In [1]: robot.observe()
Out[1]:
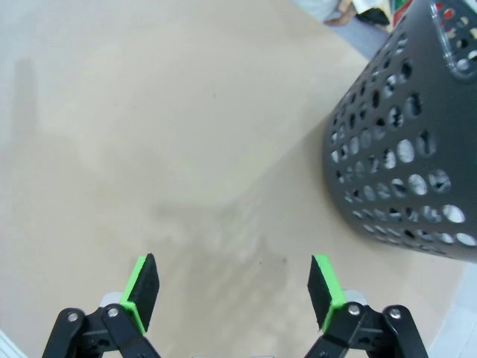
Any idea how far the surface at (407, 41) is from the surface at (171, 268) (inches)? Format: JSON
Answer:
{"answer_in": 10.6}
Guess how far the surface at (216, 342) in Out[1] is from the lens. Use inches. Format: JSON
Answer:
{"answer_in": 9.6}
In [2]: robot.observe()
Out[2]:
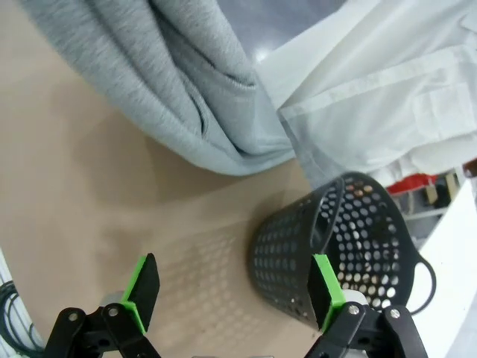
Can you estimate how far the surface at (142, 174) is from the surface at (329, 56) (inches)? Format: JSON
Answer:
{"answer_in": 16.2}
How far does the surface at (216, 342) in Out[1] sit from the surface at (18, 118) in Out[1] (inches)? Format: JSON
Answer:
{"answer_in": 13.3}
